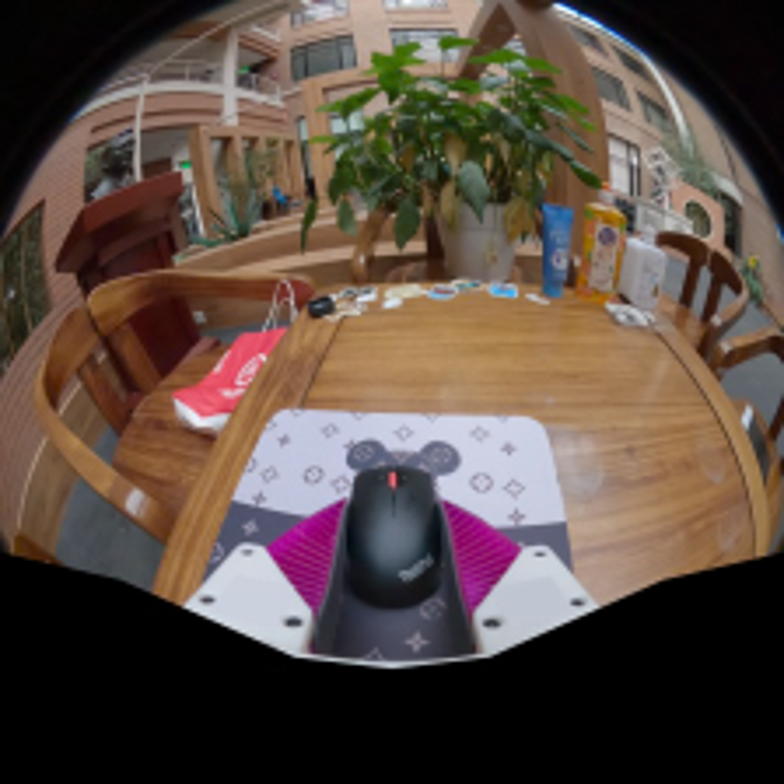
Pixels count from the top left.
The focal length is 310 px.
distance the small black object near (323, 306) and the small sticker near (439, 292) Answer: The small black object near (323, 306) and the small sticker near (439, 292) sit about 7.5 in from each other.
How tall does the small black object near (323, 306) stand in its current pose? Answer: As it sits, the small black object near (323, 306) is 0.7 in tall.
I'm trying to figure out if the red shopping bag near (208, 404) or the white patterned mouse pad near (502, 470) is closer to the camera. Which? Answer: The red shopping bag near (208, 404) and the white patterned mouse pad near (502, 470) differ in depth, and the closer of them is the white patterned mouse pad.
